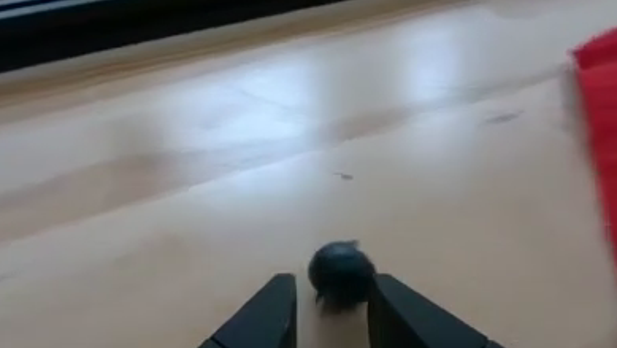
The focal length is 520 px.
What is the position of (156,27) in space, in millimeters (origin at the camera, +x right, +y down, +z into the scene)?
(-63, -60, 214)

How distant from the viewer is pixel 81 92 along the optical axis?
188 mm

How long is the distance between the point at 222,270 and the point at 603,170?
4.39 inches

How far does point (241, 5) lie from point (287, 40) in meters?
0.03

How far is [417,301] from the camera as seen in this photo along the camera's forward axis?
9.1 cm

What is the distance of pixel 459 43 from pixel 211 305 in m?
0.16

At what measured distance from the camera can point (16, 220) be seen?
0.450 feet

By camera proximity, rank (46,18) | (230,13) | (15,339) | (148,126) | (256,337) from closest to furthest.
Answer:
(256,337)
(15,339)
(148,126)
(46,18)
(230,13)

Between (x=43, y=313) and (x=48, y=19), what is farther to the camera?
(x=48, y=19)

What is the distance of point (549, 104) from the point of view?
0.18 m

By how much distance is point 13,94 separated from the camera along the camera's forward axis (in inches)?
7.30

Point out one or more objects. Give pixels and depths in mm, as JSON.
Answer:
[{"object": "small dark ball", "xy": [337, 270], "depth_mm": 110}]

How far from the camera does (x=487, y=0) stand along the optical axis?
0.25m

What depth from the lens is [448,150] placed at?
16.3 centimetres

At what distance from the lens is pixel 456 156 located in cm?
16.0

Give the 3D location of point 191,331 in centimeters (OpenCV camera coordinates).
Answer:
(-2.6, 3.5, 11.1)

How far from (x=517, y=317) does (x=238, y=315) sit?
0.222ft

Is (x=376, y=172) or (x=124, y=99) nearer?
(x=376, y=172)
